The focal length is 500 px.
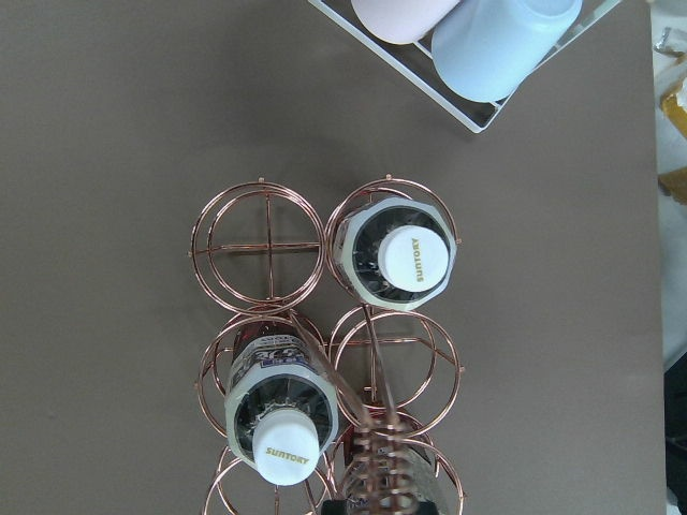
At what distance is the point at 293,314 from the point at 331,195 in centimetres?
10.9

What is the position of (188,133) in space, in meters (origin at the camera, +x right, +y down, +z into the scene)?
(-0.133, -0.108, 0.426)

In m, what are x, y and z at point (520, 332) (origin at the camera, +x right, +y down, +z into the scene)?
(0.160, 0.065, 0.455)

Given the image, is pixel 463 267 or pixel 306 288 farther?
pixel 463 267

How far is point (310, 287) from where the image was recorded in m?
0.415

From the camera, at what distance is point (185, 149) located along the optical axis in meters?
0.427

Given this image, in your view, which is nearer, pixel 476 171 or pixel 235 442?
pixel 235 442

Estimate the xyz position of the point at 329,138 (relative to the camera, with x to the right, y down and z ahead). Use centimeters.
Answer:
(-1.3, -10.6, 43.6)

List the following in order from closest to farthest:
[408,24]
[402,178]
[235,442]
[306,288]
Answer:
[235,442] → [408,24] → [306,288] → [402,178]

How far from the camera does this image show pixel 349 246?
287 mm

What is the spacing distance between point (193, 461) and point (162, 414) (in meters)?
0.050

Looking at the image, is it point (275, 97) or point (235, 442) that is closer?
point (235, 442)

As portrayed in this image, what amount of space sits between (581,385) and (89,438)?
17.33 inches

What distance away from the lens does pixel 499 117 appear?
0.448 metres

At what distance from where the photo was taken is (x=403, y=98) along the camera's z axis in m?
0.440

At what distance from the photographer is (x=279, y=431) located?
259 mm

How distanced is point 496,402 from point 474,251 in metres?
0.140

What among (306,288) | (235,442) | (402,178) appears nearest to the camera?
(235,442)

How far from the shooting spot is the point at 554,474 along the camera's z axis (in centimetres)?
46.2

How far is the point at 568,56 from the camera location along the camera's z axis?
0.451 m

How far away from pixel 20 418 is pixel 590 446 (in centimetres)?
50.7

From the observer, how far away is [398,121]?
0.440m

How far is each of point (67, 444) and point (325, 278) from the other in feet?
0.863
